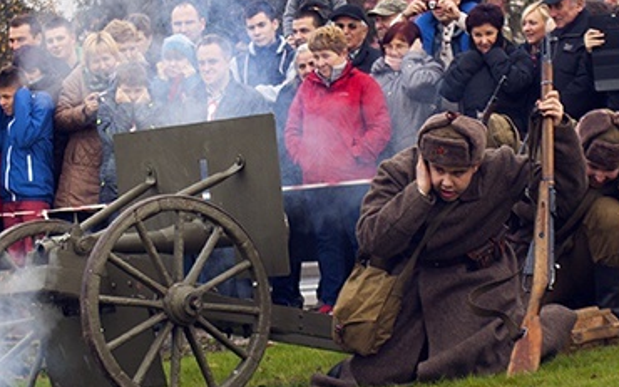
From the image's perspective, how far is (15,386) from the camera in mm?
10024

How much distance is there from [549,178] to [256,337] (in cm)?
172

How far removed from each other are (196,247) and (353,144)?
2.81 m

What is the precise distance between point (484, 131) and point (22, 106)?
4.43 meters

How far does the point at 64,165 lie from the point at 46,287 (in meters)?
3.83

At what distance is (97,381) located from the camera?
9.77m

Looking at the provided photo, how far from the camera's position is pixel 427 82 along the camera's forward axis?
12.5 m

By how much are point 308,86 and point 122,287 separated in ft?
11.0

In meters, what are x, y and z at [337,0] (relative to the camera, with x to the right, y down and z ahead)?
(0.21, -1.48, 14.27)

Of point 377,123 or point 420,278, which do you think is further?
point 377,123

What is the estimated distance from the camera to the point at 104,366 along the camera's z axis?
29.3 ft

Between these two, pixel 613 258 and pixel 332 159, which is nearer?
pixel 613 258

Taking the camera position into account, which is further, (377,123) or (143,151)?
(377,123)

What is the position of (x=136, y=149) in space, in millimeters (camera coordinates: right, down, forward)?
(-950, -239, 10159)

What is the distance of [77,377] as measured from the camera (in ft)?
31.8

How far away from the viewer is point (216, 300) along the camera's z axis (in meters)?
9.44

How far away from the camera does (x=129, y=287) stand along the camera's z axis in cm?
930

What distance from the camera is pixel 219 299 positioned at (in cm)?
944

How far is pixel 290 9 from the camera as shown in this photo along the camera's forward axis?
14.4 meters

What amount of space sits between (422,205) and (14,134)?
4350 mm

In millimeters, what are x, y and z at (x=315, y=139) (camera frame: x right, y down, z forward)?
(38, -352, 12192)
